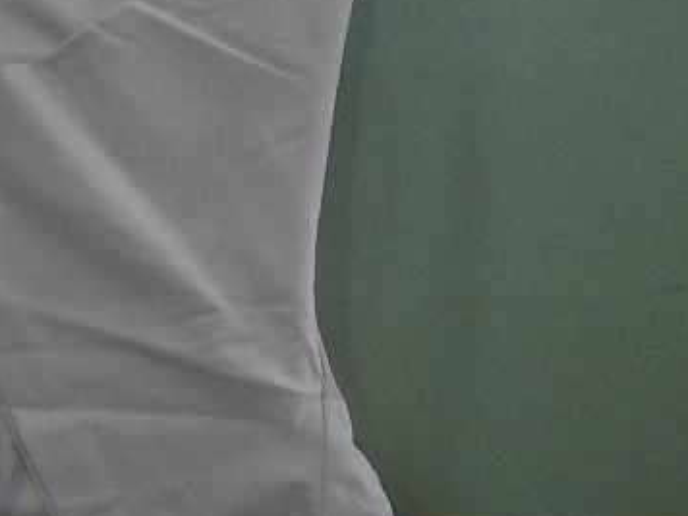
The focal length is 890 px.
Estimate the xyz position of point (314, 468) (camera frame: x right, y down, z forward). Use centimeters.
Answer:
(-1.0, 6.8, 29.5)

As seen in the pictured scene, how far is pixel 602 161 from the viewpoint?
308mm

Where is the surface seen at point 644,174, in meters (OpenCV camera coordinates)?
(0.099, -0.028, 0.308)

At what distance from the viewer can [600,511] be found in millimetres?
305

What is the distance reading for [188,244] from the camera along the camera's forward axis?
0.30m

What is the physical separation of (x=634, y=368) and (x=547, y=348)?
0.093 feet

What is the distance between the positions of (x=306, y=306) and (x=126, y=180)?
2.94 inches

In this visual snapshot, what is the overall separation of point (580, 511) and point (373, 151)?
135 millimetres

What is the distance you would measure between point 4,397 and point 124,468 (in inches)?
1.88

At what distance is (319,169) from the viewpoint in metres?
0.30

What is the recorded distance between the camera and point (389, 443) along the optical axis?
30.4 centimetres

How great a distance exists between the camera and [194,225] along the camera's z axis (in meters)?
0.30

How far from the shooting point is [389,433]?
30.4cm

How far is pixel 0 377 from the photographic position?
29.7 centimetres

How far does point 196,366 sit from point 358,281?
0.06 metres

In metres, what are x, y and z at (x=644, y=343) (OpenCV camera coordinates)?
(0.097, 0.027, 0.307)

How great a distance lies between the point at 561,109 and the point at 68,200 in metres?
0.17

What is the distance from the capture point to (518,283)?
0.31 m
